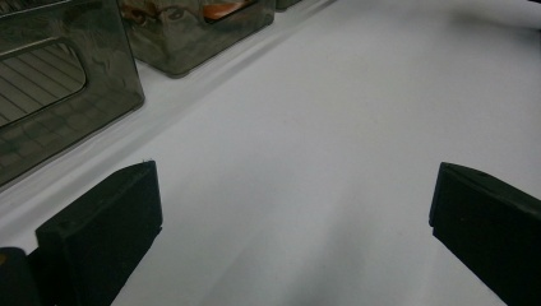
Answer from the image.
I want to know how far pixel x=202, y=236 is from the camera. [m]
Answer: 0.140 m
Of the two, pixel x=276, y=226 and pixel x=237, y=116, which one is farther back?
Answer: pixel x=237, y=116
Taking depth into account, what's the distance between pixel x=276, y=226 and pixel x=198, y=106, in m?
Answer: 0.110 m
